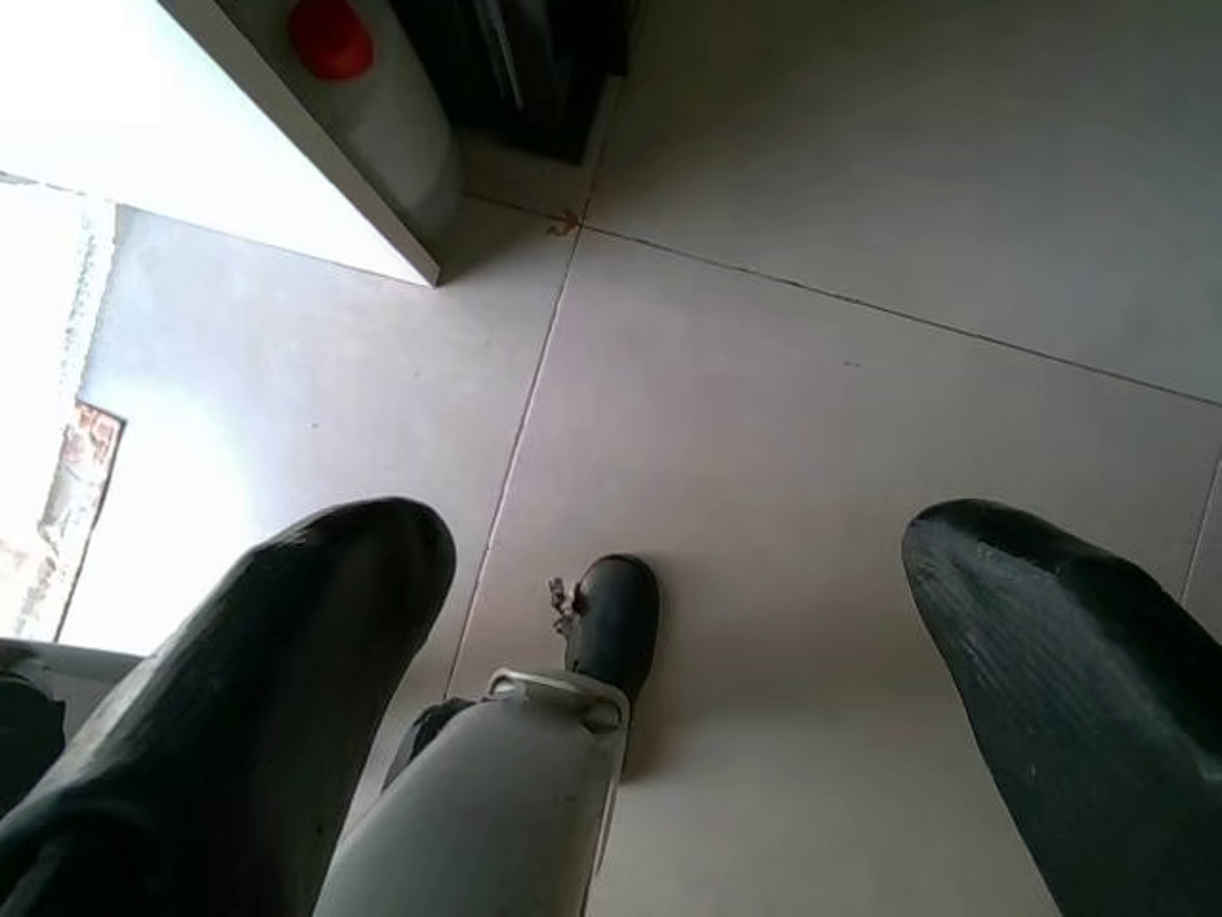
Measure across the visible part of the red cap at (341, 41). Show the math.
Actual size ~ 4.8 cm
Edge pixels: (291, 41), (373, 41)
Size in pixels = 373 - 291 = 82 px
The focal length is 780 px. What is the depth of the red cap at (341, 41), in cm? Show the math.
Distance from the camera = focal length * actual size / size in pixels = 780 * 4.8 / 82 = 45.7 cm
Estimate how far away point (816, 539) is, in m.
0.690
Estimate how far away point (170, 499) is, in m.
0.697
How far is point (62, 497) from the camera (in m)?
0.699
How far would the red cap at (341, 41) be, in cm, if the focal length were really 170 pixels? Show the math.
Distance from the camera = focal length * actual size / size in pixels = 170 * 4.8 / 82 = 10.0 cm
